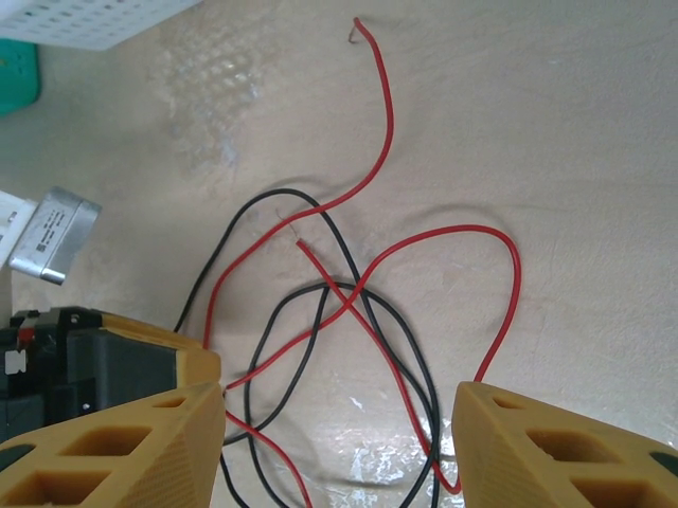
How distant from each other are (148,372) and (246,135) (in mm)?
154

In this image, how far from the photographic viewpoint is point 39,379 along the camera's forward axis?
178mm

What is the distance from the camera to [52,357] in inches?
7.16

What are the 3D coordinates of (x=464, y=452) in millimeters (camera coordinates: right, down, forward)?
(28, 44, 90)

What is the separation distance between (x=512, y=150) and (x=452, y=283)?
0.072 m

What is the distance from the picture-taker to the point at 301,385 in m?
0.254

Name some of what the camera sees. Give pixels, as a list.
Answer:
- black cable [234,220]
- red cable [388,116]

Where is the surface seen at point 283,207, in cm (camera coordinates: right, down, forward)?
(-3.3, -2.7, 25.8)

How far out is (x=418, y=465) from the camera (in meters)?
0.225

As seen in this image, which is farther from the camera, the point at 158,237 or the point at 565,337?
the point at 158,237

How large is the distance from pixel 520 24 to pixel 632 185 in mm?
93

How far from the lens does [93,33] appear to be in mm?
278

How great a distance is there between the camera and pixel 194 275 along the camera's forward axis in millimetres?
289

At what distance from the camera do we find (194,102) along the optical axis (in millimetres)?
287

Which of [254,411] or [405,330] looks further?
[254,411]

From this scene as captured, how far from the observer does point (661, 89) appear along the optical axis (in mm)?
178

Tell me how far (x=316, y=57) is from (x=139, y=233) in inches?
7.12

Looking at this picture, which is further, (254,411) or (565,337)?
(254,411)
